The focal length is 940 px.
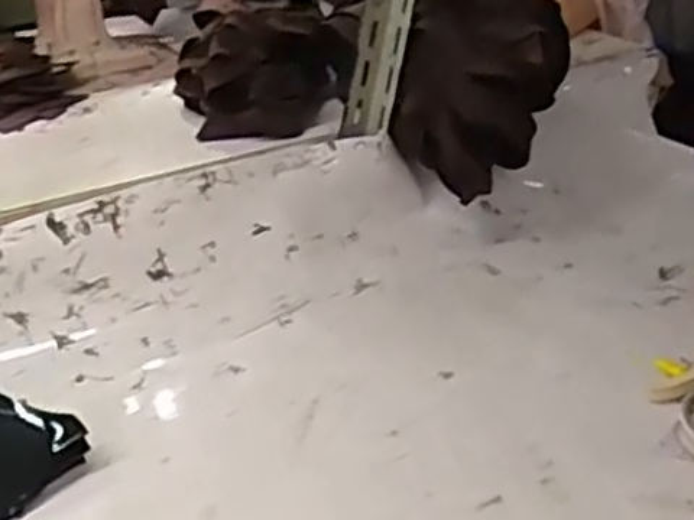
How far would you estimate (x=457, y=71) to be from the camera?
0.809 meters

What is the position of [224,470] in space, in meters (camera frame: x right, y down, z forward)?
(-0.078, 0.134, 0.602)

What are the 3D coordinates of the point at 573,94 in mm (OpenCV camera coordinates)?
(239, -175, 980)

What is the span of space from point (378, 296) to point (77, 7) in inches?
19.11

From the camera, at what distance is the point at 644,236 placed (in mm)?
858

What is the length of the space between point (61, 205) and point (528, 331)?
38.5 centimetres

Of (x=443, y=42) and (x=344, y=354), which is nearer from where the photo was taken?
(x=344, y=354)

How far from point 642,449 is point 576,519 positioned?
0.274 feet

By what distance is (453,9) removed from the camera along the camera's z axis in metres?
0.818

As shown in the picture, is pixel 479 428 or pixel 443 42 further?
pixel 443 42

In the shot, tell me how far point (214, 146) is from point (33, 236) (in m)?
0.180

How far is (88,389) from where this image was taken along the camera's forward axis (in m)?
0.694

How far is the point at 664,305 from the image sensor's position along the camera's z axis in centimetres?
76.5

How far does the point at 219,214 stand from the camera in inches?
31.94

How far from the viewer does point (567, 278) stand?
31.30 inches

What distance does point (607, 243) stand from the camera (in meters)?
0.858

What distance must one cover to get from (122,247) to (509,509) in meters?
0.385

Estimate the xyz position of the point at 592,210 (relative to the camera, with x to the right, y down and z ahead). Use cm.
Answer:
(24.2, -4.9, 91.3)

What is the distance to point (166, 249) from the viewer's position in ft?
2.574

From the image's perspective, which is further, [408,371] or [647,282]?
[647,282]

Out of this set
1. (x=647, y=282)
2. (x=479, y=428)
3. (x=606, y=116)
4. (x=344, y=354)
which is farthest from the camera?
(x=606, y=116)

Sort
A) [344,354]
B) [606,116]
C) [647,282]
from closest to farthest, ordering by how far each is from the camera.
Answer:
[344,354] → [647,282] → [606,116]

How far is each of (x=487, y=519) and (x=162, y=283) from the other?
349 millimetres
